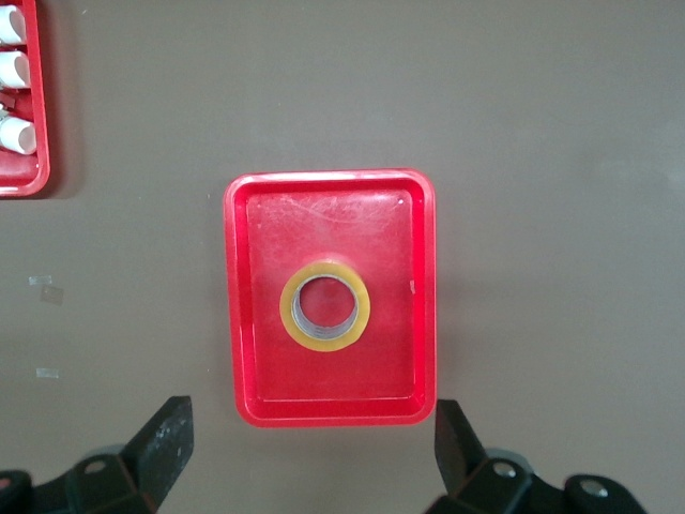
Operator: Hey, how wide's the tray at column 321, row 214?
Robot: Approximately 26.7 centimetres.
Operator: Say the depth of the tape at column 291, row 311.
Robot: Depth: 51.1 centimetres.
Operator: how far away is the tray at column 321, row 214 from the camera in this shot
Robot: About 54.8 centimetres.
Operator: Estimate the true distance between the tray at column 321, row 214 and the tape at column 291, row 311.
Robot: It's about 13.3 centimetres.
